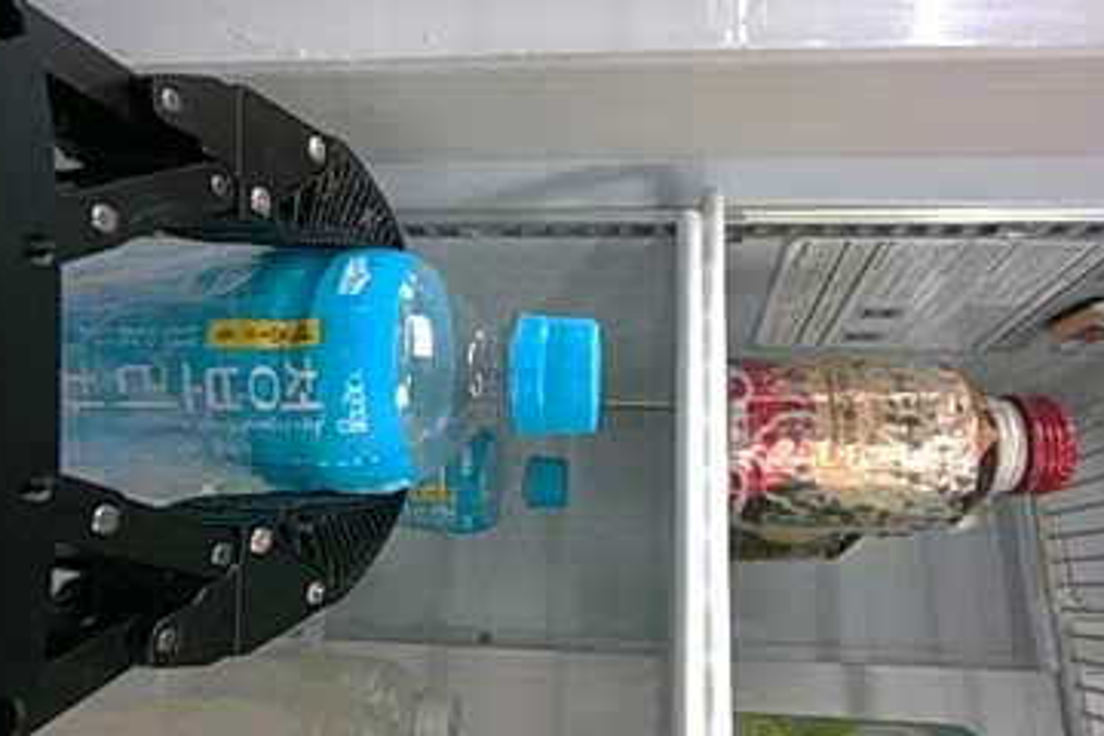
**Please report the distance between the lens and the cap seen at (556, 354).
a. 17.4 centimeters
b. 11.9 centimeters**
a.

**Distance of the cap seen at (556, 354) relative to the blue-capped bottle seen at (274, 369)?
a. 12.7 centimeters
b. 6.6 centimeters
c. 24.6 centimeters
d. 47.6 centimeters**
b.

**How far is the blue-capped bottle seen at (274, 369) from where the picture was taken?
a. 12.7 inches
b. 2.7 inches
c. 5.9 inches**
c.

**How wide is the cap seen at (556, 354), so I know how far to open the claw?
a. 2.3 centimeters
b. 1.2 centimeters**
a.

